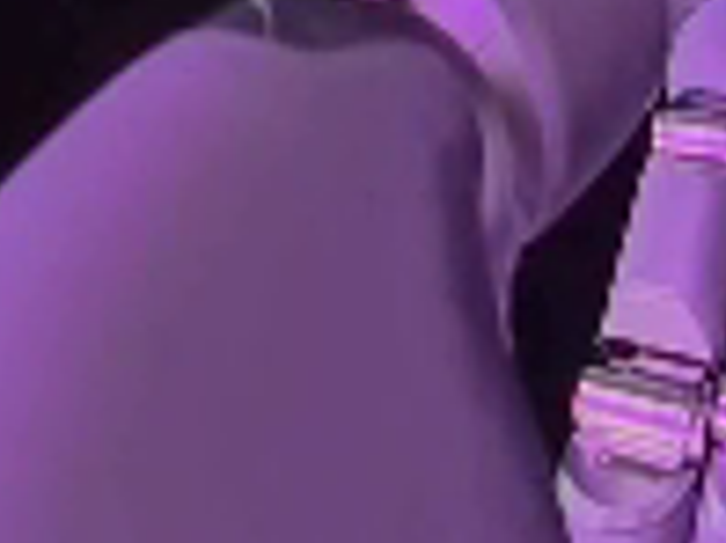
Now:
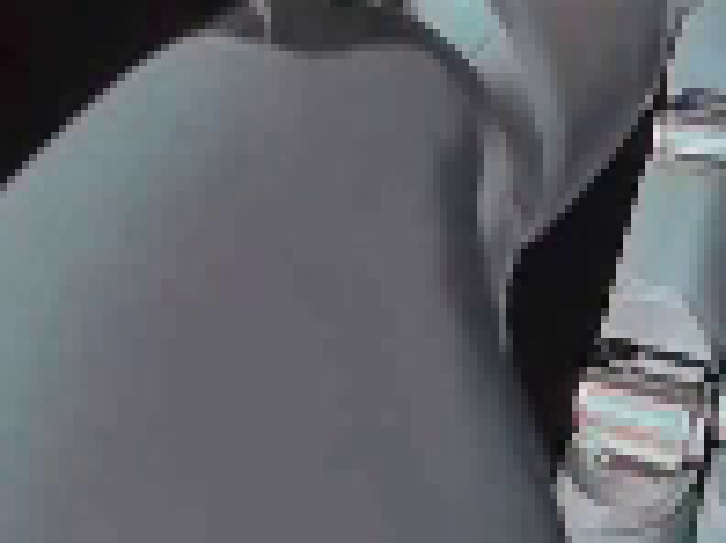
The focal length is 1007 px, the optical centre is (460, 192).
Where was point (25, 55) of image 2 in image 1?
out of view
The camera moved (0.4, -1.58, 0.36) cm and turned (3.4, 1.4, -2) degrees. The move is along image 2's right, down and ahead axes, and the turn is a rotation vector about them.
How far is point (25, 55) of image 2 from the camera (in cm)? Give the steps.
Same point in image 1: out of view, so can't triangulate
Depth ≈ 73.4 cm
